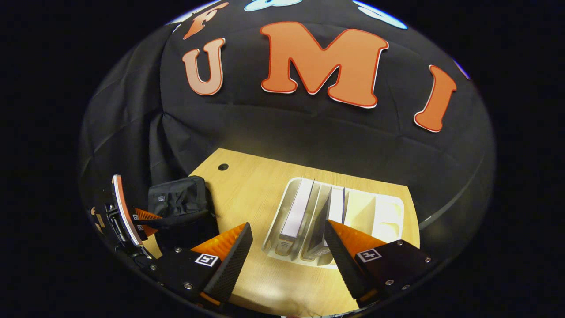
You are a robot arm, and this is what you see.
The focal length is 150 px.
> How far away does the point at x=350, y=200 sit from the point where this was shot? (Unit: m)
About 0.385 m from the camera.
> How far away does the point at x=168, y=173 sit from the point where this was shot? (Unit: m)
About 0.731 m from the camera.
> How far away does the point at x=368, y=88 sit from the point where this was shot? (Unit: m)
About 0.302 m from the camera.
